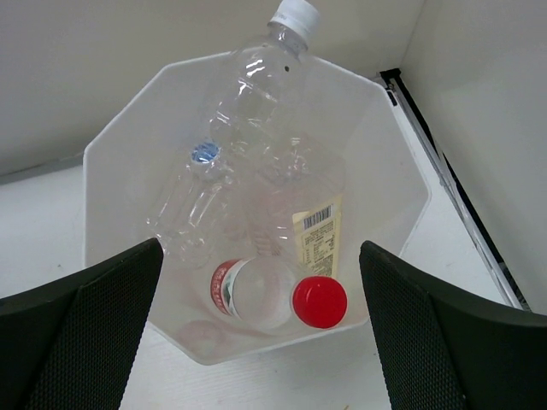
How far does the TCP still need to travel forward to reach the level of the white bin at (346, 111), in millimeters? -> 145
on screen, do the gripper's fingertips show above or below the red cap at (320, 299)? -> above
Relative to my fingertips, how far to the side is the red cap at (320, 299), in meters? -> right by 0.034
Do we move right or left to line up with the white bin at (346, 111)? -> right
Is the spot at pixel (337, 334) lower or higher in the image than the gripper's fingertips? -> lower
